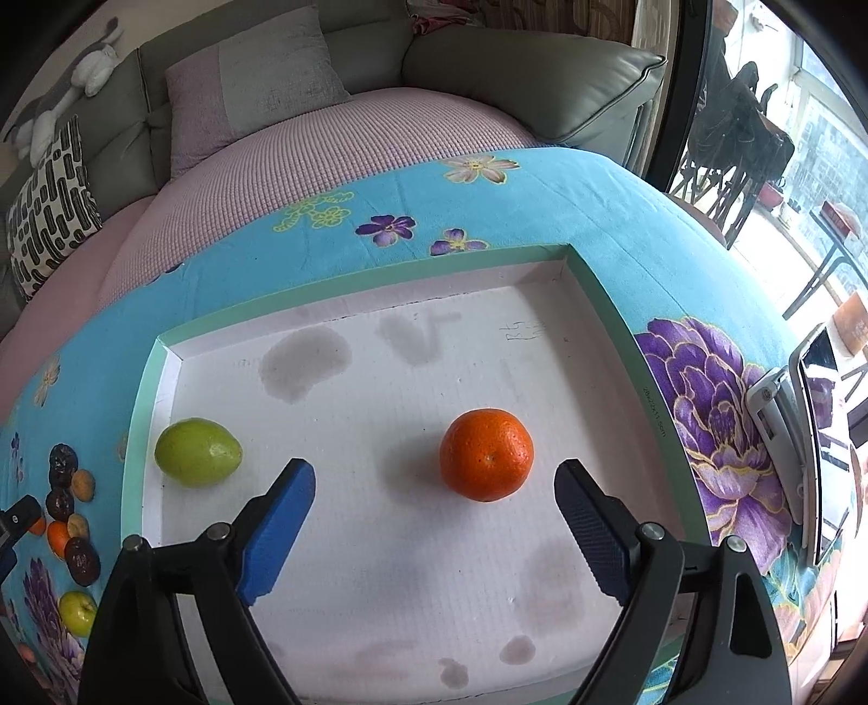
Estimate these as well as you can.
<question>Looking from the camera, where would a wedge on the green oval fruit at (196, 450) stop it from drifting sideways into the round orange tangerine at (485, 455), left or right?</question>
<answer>right</answer>
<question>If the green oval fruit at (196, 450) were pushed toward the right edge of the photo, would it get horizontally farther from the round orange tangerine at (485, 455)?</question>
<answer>no</answer>
